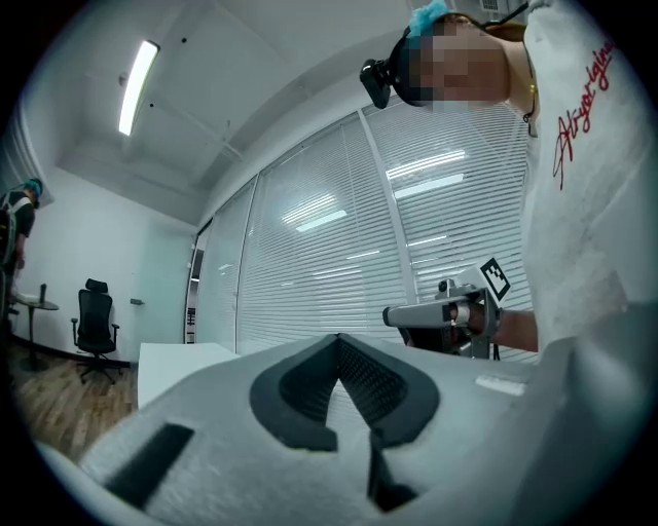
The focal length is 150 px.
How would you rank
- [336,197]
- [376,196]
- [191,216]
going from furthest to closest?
[191,216]
[336,197]
[376,196]

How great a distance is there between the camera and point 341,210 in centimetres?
77.2

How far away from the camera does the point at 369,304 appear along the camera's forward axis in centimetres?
58.3

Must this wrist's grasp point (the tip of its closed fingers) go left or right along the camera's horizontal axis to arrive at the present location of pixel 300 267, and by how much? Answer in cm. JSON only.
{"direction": "left", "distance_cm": 18.5}

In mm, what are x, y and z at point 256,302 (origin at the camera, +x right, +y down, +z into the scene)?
(-498, 269, 916)

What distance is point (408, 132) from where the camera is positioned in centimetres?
69.0

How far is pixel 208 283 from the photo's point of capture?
1.397 meters

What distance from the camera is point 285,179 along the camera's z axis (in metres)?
1.146

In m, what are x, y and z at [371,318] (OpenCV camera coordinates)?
(0.143, 0.224, 0.564)

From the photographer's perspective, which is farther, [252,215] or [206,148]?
[206,148]

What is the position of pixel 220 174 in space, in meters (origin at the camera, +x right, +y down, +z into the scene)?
(-2.268, -1.733, 2.450)

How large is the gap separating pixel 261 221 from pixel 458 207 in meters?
1.231

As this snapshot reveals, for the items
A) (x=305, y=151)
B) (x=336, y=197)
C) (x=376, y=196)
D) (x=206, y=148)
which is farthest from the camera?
(x=206, y=148)

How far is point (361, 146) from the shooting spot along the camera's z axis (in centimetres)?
83.1

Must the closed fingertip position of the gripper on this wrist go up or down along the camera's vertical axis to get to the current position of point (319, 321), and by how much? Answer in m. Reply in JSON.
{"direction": "down", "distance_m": 0.220}

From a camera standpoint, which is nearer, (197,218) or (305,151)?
(305,151)

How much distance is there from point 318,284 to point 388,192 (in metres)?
0.528

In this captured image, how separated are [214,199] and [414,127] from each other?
9.677ft

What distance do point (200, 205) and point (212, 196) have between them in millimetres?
448

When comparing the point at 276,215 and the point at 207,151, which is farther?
the point at 207,151

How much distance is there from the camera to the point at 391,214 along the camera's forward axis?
0.597 m

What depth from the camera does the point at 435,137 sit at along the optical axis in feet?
1.976

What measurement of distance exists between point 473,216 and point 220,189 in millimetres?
3152

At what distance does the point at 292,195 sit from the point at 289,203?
0.225 ft

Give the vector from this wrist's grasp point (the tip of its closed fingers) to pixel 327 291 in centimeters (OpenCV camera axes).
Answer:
(-3.8, 8.5, 58.2)

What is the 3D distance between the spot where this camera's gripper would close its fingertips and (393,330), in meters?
0.495

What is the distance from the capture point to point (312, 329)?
678 millimetres
